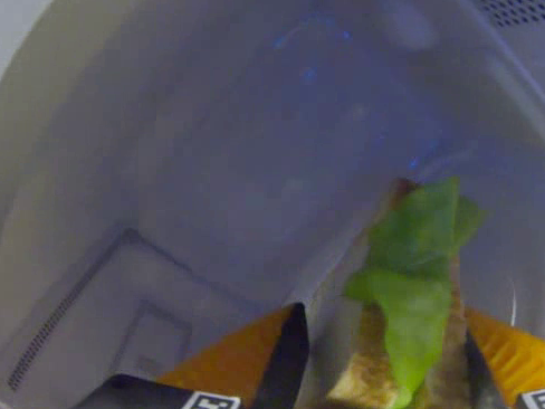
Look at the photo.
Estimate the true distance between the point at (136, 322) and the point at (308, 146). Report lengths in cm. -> 21.9 cm.
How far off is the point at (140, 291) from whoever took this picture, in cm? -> 28.4 cm.
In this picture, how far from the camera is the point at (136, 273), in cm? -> 28.5 cm.
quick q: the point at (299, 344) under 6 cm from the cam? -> Nope.
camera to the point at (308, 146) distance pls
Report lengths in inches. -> 10.9 in.
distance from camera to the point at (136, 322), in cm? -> 26.8 cm.
